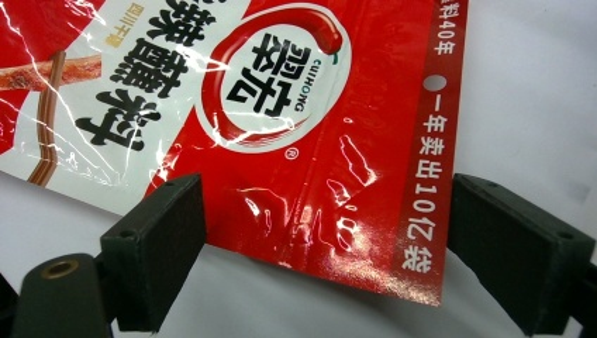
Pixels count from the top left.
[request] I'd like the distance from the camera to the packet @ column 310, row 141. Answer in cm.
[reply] I'd say 11.4 cm.
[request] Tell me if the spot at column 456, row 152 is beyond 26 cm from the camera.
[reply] No
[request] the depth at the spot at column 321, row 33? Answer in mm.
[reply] Depth: 140 mm.
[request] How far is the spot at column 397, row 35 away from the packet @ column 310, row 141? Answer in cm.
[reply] Looks like 6.2 cm.
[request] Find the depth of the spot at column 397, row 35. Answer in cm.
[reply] It's 12.9 cm away.
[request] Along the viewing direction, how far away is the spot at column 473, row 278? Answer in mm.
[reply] The camera is 104 mm from the spot at column 473, row 278.
